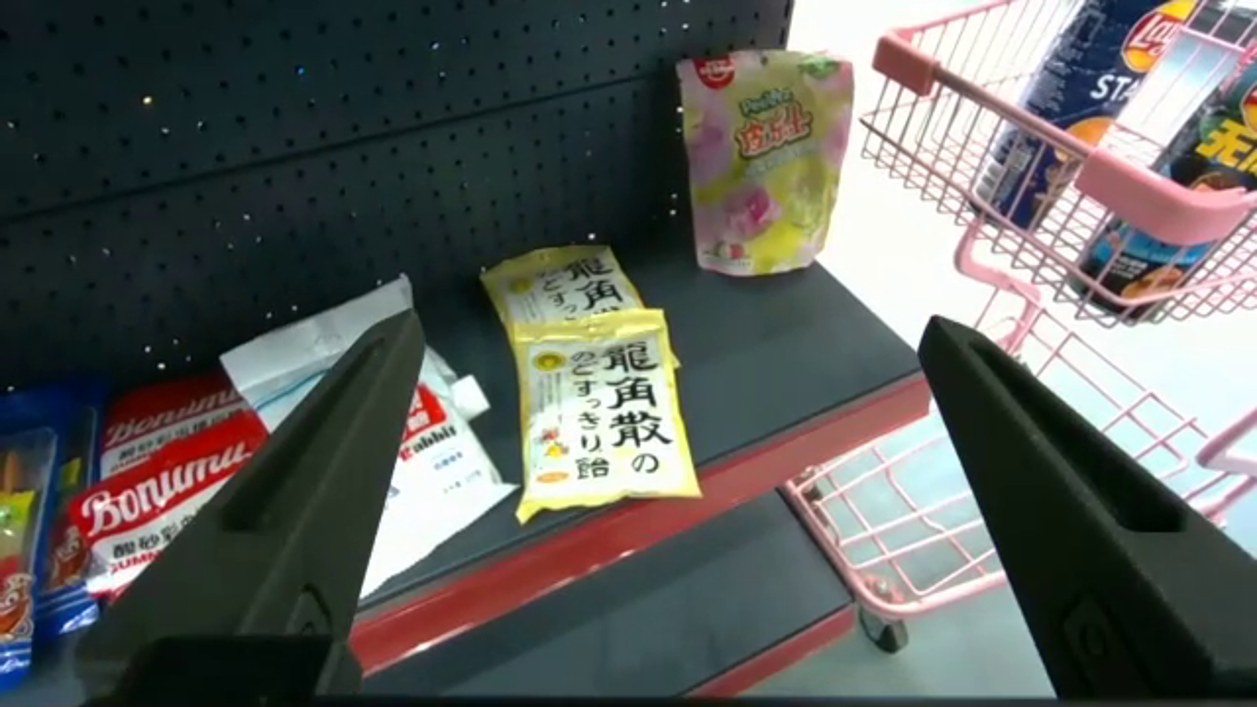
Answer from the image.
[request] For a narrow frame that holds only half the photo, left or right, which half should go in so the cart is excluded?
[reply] Left.
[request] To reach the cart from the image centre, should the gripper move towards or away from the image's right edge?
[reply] Towards.
